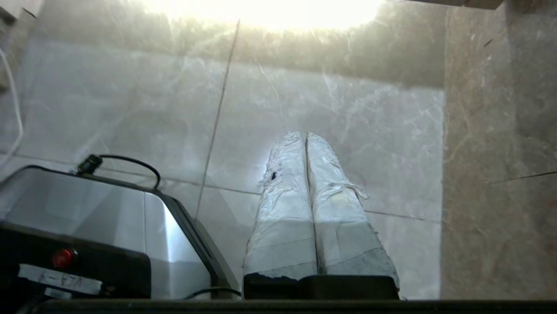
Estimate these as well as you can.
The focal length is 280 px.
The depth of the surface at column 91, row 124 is 67 cm.
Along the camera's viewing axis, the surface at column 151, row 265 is 42 cm out.
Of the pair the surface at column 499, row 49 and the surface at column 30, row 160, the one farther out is the surface at column 30, row 160.
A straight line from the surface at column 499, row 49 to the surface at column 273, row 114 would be 48 cm long.
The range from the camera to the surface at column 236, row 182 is 66 cm.
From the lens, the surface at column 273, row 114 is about 70 cm away.
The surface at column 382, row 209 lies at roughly 63 cm from the camera.
